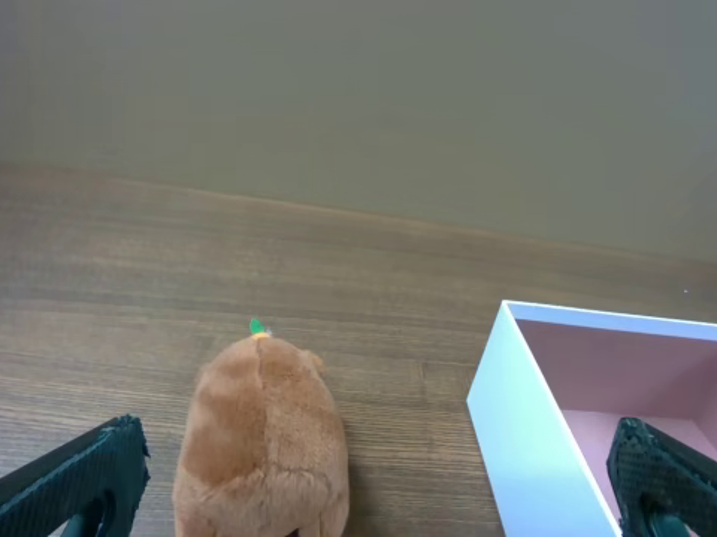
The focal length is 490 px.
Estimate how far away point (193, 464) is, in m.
0.208
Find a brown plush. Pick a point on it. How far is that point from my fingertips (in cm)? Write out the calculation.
Where the fingertips would meet: pixel (375, 441), depth ≈ 9.5 cm
Brown plush: pixel (262, 484), depth ≈ 20.6 cm
Ahead = object depth - fingertip depth = 20.6 - 9.5 = 11.1 cm
Right of the fingertips ≈ -4.9 cm
Down from the fingertips ≈ 5.7 cm
Total distance = sqrt(ahead^2 + right^2 + down^2) = sqrt(11.1^2 + (-4.9)^2 + 5.7^2) = 13.4 cm
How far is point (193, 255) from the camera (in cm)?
46.9
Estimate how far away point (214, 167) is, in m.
0.594
